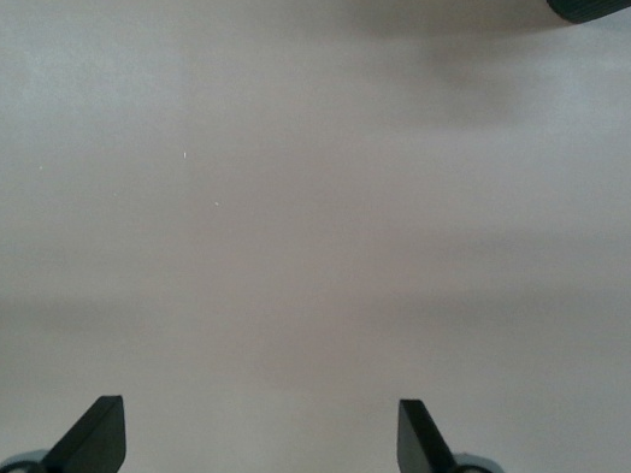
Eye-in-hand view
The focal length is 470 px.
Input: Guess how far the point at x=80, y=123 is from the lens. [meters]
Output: 0.530
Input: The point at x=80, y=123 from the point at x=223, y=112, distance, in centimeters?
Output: 16.8
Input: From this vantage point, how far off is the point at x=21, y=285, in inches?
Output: 22.3
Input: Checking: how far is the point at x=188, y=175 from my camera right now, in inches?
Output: 21.6
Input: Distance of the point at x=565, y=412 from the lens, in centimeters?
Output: 63.4
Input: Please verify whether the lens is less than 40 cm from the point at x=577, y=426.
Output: No
